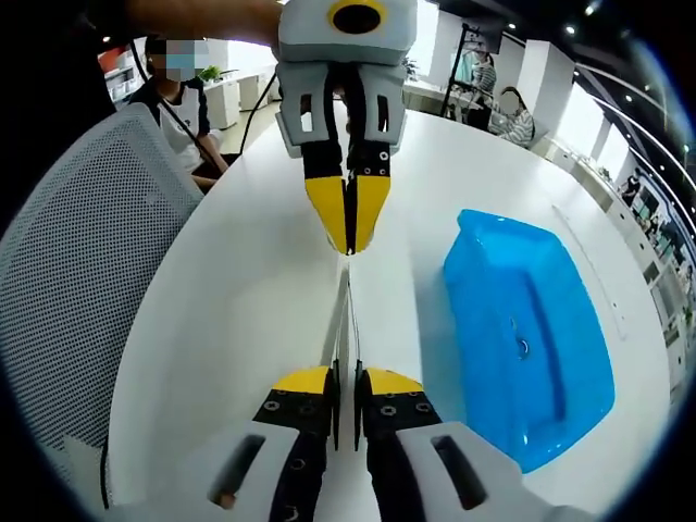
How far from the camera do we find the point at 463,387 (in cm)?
11.8

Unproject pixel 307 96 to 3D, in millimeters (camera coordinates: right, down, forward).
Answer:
(-25, -99, 107)

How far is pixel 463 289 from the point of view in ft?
0.460

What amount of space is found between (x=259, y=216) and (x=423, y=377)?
192 mm

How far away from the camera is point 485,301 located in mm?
112

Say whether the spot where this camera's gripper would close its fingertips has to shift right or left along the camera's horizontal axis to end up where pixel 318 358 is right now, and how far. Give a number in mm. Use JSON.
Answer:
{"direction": "left", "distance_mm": 23}

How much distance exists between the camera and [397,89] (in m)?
0.112

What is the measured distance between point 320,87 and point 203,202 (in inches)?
7.31

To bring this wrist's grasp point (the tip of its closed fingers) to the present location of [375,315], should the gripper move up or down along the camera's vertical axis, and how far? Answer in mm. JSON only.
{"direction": "up", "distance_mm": 28}

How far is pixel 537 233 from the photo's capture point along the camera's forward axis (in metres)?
0.152

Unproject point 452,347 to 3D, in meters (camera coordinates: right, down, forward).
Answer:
(0.070, 0.056, 0.138)

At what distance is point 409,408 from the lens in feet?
0.231

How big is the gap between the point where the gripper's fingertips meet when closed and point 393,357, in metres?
0.024

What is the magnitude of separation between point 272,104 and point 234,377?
15.311 feet

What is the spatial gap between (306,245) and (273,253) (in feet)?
0.091

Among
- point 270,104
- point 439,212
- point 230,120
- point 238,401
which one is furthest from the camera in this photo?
point 270,104

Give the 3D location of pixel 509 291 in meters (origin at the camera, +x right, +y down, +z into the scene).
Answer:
(0.142, 0.024, 0.167)

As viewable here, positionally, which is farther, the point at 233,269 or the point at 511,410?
the point at 233,269

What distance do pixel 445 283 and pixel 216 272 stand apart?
7.11 inches

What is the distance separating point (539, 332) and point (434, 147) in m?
0.363

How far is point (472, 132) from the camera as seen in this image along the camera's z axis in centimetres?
54.1

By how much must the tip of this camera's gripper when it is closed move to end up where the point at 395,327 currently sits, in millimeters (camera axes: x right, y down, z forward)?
(26, -21, 19)

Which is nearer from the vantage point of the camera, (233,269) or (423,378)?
(423,378)

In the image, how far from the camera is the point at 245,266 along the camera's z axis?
16.5 cm

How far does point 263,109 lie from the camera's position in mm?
3106

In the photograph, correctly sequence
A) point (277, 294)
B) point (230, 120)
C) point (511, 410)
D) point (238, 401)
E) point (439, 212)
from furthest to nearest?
point (230, 120) > point (439, 212) > point (277, 294) > point (238, 401) > point (511, 410)
